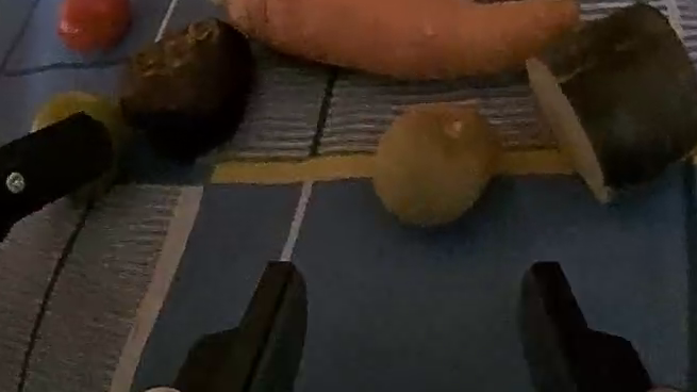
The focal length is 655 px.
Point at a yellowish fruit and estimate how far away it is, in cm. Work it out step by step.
Location: (437, 166)
Endpoints: (371, 165), (500, 165)
Apparent size = 500 − 371 = 129 px
Real size ≈ 2.8 cm
Distance from the camera = focal length × real size / apparent size = 655 × 2.8 / 129 = 14.2 cm
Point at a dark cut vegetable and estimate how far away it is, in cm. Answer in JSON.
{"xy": [624, 97], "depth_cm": 11.7}
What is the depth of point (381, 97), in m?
0.17
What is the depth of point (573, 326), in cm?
9.4
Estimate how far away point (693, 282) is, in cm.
11.9
